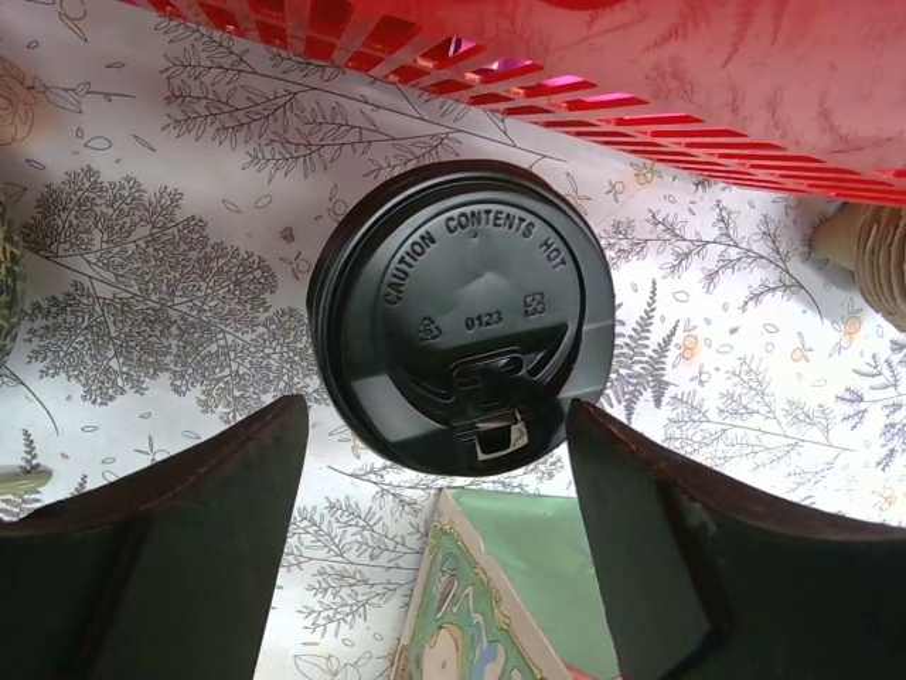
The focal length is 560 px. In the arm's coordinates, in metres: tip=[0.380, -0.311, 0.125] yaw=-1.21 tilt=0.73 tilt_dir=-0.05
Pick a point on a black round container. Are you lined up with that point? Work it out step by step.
Black round container: pixel (460, 291)
Spot straight below the gripper: (437, 412)
Gap right in the picture: about 0.006 m
Gap up in the picture: about 0.032 m
Picture right, in the arm's axes = (cos(yaw), sin(yaw)) = (cos(-1.21), sin(-1.21)) = (0.353, -0.936)
Picture up, in the arm's axes = (-sin(yaw), cos(yaw)) = (0.936, 0.353)
Move = gap right * picture right + gap up * picture up = 0.006 * (0.353, -0.936) + 0.032 * (0.936, 0.353) = (0.032, 0.006) m
Target = tip + move = (0.380, -0.311) + (0.032, 0.006) = (0.412, -0.305) m
Distance to move = sqrt(0.032^2 + 0.006^2) = 0.033 m
Lined up (within 0.02 m)? 0.033 >= 0.02, so no
